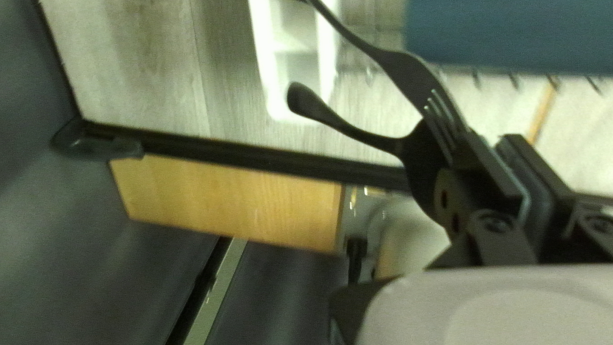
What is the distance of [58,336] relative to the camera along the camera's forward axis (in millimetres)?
543

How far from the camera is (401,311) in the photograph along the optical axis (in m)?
0.07

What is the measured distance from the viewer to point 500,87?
1.205ft

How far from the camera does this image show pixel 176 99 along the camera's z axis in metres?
0.46

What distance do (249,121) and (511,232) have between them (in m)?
0.36

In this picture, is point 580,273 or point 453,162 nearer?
point 580,273

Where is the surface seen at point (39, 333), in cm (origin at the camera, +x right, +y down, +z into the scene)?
(-30.2, 18.2, 51.9)

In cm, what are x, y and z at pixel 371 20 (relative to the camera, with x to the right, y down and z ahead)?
(5.0, -11.7, 35.2)

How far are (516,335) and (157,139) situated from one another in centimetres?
46.9

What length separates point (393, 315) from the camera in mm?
74

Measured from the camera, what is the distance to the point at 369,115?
0.41 meters

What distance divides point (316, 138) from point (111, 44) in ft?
0.70

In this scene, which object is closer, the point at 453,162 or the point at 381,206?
the point at 453,162

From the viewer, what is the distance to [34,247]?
0.50 metres

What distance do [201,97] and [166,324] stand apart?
1.394 feet

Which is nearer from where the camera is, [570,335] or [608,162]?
[570,335]

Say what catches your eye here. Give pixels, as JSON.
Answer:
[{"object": "black fork", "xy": [411, 76]}]

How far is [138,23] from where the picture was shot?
411 millimetres
